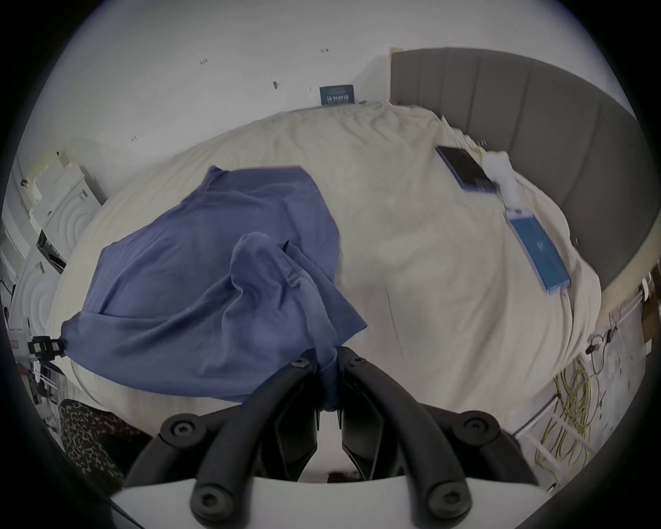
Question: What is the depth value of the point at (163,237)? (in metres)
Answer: About 0.267 metres.

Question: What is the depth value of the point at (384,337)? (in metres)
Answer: About 0.165 metres.

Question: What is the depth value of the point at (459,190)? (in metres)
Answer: About 0.269 metres.

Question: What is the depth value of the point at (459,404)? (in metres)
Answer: About 0.120 metres.

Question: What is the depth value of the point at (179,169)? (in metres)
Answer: About 0.511 metres.

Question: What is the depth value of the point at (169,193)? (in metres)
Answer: About 0.397 metres.

